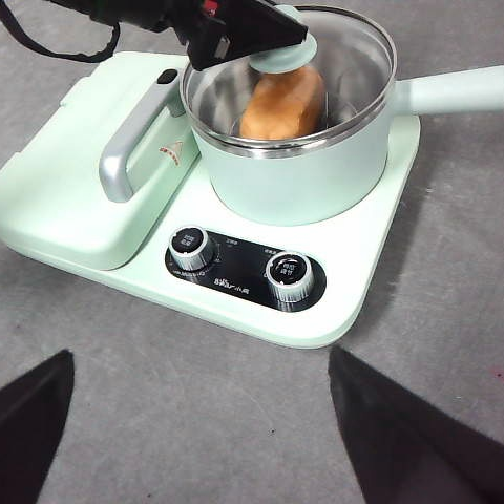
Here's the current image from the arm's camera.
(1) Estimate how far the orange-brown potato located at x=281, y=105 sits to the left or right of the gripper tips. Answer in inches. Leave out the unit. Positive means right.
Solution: 2.4
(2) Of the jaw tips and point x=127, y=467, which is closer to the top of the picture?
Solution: the jaw tips
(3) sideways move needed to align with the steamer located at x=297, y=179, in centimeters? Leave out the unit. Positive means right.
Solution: 7.0
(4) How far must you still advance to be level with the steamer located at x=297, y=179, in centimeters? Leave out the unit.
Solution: 23.4
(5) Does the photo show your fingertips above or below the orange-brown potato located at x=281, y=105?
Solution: below
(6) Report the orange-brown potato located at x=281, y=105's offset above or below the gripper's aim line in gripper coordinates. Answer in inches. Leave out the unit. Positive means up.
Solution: 1.8
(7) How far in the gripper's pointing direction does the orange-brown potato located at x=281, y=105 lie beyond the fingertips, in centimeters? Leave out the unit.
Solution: 26.5
